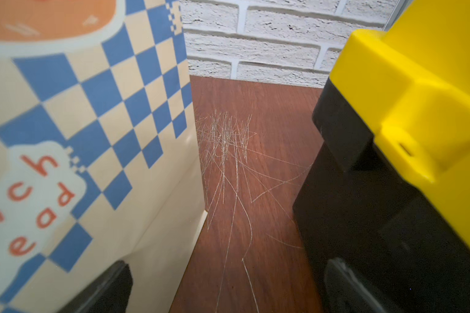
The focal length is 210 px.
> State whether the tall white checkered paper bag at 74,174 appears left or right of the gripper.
Left.
